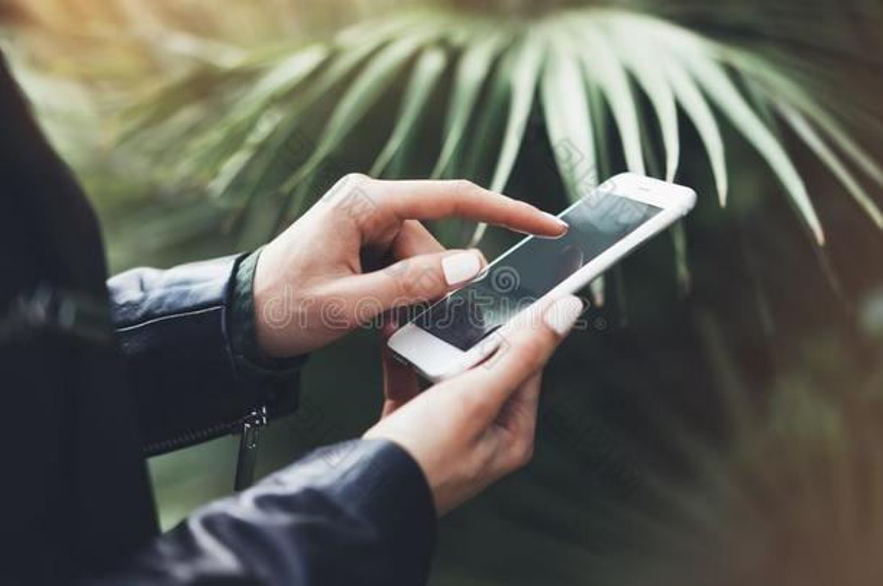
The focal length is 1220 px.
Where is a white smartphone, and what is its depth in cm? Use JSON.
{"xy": [539, 272], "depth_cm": 46.5}
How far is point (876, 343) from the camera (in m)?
0.511
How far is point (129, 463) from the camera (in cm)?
37.9
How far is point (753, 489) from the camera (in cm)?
50.9
